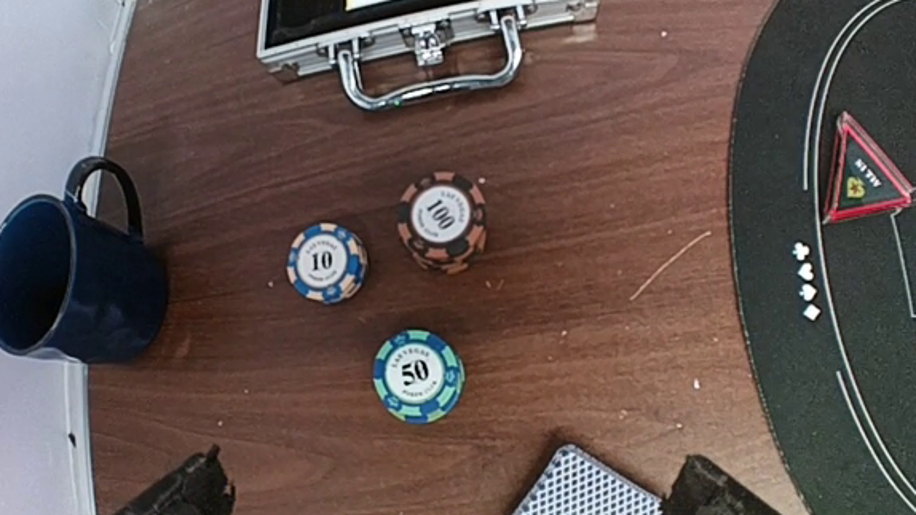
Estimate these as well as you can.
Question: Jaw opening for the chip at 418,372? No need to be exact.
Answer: 4 cm

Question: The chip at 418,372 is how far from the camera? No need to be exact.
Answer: 24 cm

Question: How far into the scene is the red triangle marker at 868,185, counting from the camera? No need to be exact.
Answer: 23 cm

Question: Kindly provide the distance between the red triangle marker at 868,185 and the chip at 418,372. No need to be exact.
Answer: 26 cm

